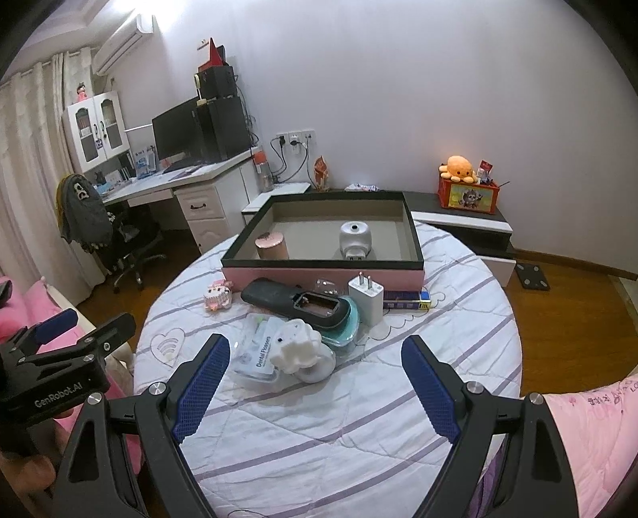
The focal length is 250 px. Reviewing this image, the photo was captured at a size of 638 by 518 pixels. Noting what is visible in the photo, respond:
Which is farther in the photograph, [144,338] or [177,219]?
[177,219]

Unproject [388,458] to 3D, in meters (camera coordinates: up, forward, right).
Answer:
(-0.170, 0.155, 0.061)

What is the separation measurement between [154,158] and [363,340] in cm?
226.0

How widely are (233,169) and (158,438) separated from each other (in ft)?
4.509

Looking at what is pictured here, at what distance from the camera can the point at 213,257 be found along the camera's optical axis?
1.470 feet

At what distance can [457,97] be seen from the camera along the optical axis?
0.969m

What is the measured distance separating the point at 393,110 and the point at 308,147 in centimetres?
55.4

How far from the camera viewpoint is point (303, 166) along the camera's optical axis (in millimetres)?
1480

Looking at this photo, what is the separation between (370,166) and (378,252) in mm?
1138

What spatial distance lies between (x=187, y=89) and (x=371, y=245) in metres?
1.841

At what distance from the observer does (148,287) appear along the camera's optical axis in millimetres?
1582

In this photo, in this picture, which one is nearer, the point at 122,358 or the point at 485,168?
the point at 122,358

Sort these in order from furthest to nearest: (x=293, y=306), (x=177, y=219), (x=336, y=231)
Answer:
1. (x=177, y=219)
2. (x=336, y=231)
3. (x=293, y=306)

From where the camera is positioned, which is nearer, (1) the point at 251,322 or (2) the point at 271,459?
(2) the point at 271,459

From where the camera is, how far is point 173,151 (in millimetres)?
1433

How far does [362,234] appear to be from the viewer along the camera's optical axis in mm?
356

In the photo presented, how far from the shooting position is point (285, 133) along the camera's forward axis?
1.375 meters

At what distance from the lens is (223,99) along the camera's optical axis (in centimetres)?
109.0

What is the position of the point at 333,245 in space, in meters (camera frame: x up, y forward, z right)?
(0.024, 0.428, 0.025)

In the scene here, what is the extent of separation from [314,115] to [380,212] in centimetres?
109.0

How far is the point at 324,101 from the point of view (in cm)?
120.7

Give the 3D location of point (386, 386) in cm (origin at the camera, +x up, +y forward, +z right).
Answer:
(-12.6, 21.6, 6.8)

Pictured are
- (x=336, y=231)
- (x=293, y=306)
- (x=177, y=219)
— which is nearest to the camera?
(x=293, y=306)
